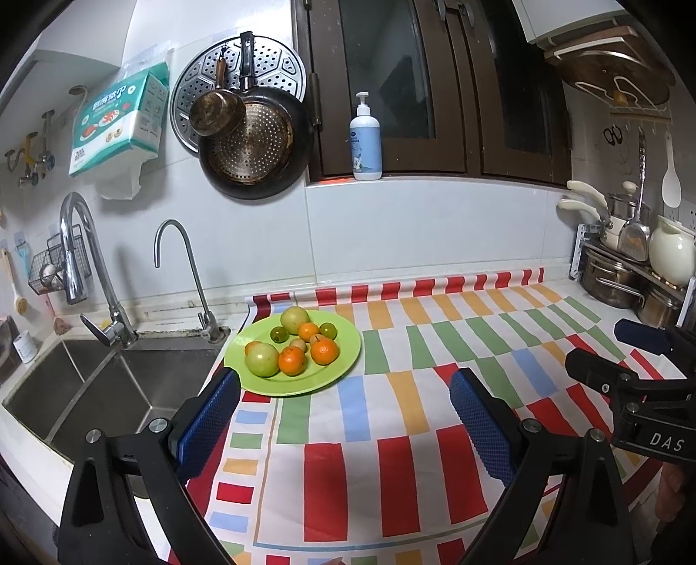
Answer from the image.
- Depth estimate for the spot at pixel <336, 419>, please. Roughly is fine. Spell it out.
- two hundred ninety-seven millimetres
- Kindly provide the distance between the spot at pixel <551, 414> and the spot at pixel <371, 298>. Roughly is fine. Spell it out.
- four hundred thirteen millimetres
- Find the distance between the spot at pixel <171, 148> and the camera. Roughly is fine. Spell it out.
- four hundred sixteen millimetres
